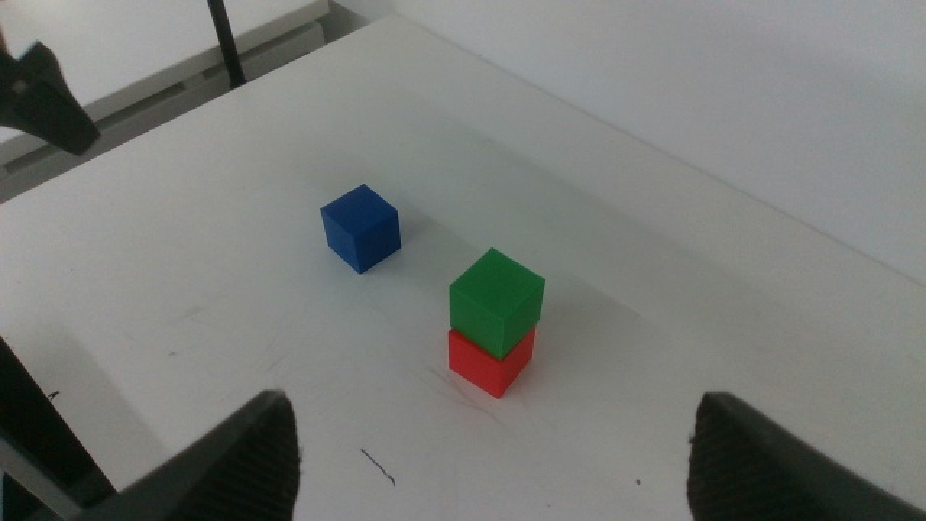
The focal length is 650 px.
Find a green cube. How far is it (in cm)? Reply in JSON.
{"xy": [497, 291], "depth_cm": 46.3}
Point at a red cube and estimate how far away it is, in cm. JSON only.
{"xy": [489, 371], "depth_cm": 49.7}
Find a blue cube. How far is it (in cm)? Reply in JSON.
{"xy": [358, 216], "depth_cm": 58.1}
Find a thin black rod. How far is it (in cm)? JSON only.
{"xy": [217, 22], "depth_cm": 79.2}
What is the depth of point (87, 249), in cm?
62.7
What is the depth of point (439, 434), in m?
0.502
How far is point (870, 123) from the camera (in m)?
0.554
